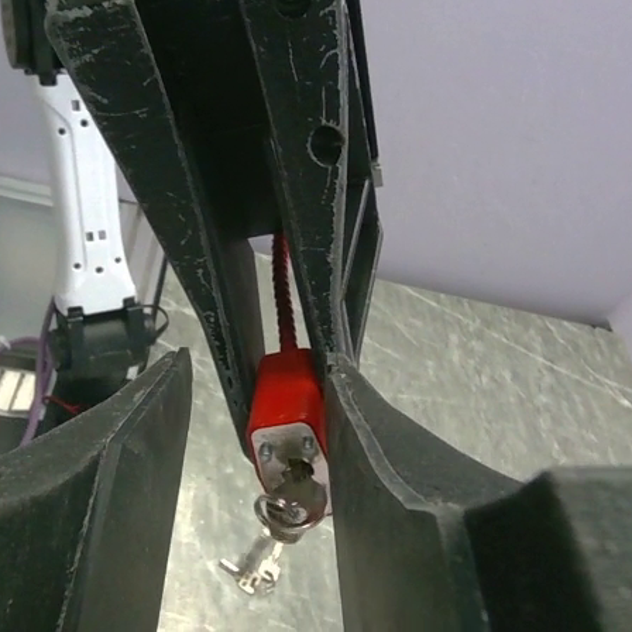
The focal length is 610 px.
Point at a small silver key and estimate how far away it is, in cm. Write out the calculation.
Position in the image: (256, 572)
Endpoints: (236, 582), (282, 550)
Size in the image = sqrt((282 - 236)**2 + (582 - 550)**2) = 56 px
Physical size ~ 5.2 cm
Distance from the camera = focal length * physical size / size in the image = 610 * 5.2 / 56 = 56.6 cm
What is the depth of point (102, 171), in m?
0.496
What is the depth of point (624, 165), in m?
0.774
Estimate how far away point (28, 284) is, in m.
0.709
